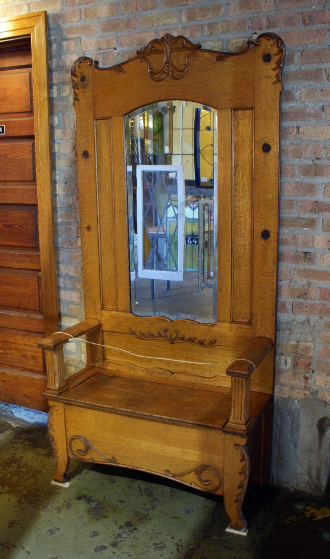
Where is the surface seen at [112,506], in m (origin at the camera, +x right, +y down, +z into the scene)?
(-0.25, 1.10, 2.52)

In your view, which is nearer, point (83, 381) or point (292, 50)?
point (292, 50)

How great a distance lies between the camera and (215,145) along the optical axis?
2.47 m

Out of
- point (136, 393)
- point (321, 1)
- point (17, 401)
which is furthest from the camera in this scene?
point (17, 401)

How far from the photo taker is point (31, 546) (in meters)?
2.26

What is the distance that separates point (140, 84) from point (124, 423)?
1.65 meters

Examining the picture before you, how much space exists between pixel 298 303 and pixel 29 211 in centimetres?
169

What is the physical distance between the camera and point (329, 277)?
7.80ft

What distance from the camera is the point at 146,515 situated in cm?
244

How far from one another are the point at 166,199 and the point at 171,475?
133 cm

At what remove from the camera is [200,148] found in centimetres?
250

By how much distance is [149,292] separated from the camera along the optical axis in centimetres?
275

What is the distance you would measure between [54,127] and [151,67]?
0.71m

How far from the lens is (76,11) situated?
274 centimetres

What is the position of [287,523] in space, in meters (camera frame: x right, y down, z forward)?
(0.56, 1.11, 2.37)

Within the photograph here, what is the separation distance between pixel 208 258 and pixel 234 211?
0.88 feet

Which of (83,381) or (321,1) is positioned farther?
(83,381)

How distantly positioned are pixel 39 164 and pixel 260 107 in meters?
1.32

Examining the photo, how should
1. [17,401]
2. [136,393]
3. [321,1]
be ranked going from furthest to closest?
[17,401] → [136,393] → [321,1]

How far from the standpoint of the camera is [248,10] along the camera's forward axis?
2.34m

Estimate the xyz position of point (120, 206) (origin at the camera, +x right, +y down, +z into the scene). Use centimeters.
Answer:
(-23, -38, 274)

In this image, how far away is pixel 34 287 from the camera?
10.6 feet

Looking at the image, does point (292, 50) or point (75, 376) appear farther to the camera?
point (75, 376)
